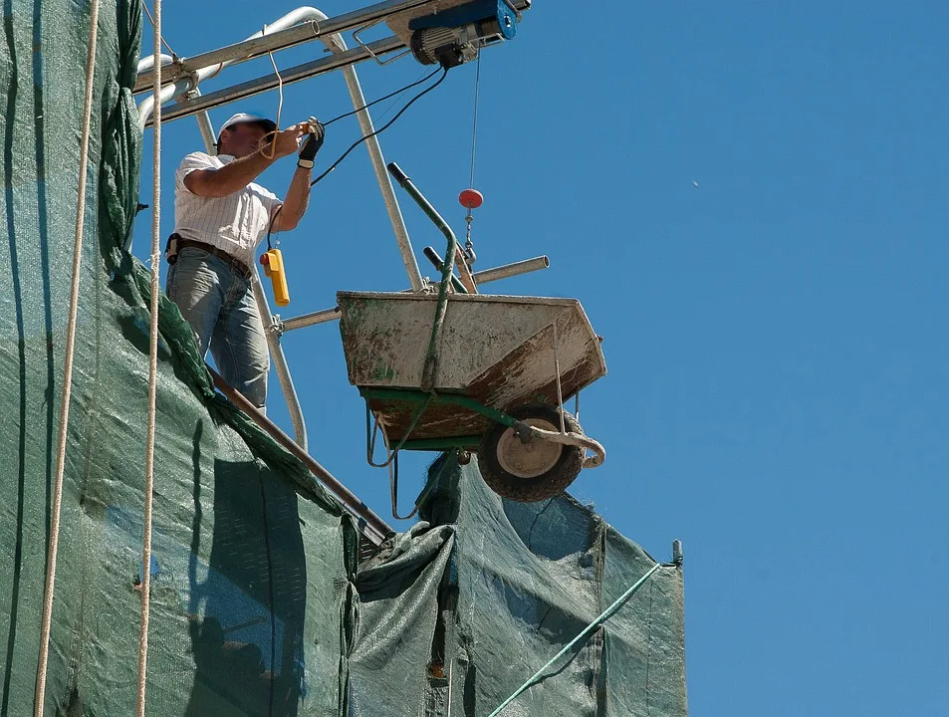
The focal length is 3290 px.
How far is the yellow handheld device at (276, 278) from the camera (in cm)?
1440.6
